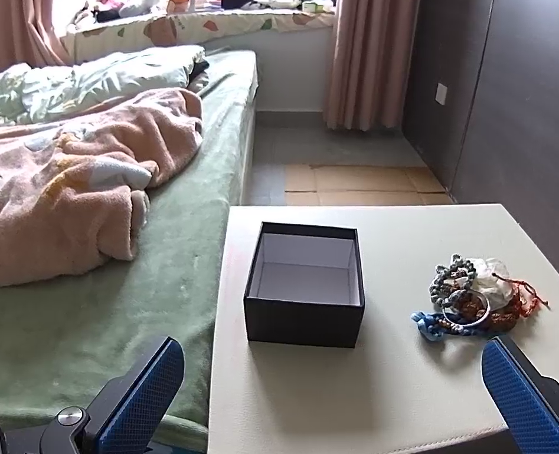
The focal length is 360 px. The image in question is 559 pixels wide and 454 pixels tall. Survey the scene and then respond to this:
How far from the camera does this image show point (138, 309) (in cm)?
36.3

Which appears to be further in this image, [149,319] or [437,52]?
[437,52]

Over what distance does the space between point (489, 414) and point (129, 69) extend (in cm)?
109.6

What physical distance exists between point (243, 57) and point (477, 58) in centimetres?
97.4

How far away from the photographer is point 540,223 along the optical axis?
0.816 meters

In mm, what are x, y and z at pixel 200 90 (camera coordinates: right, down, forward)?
(-240, -397, 997)

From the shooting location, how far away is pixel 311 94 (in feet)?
6.137

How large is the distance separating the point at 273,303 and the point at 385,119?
5.761ft

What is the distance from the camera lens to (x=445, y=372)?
292 millimetres

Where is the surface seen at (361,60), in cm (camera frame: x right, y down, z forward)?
(38.1, -82.2, 161.7)

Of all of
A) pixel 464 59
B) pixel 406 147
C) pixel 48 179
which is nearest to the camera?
pixel 48 179

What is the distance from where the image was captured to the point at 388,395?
0.278m

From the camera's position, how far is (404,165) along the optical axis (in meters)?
1.611

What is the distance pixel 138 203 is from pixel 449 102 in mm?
1357

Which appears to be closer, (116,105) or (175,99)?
(175,99)

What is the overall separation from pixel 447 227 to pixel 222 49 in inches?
59.65

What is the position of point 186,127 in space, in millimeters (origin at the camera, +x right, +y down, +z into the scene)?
(-177, -184, 647)

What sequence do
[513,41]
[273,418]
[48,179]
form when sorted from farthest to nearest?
[513,41]
[48,179]
[273,418]

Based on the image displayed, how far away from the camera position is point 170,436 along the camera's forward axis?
0.836ft

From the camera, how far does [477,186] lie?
1160mm

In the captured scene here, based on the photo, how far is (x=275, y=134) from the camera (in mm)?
1889

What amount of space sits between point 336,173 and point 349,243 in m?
1.197

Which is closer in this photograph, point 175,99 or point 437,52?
point 175,99
